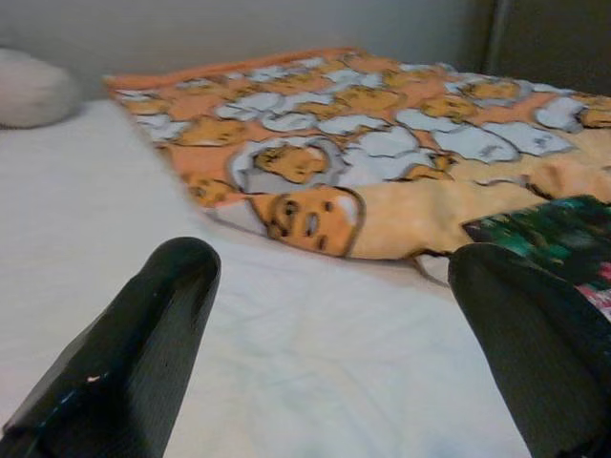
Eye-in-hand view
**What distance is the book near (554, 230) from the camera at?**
Approximately 34.8 centimeters.

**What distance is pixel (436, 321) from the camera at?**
Approximately 31.4 centimeters.

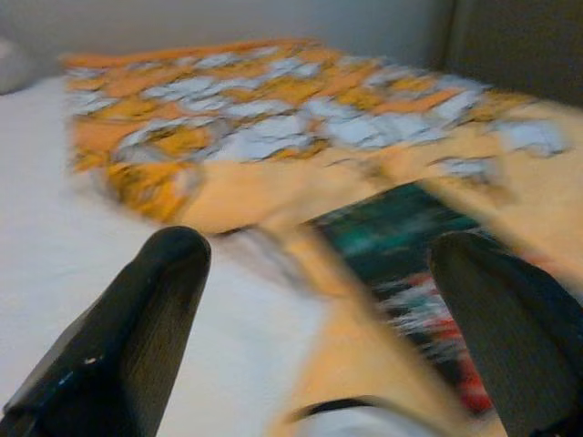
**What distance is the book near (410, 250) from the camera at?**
Approximately 30.1 centimeters.

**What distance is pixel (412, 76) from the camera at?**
Approximately 84.3 centimeters.

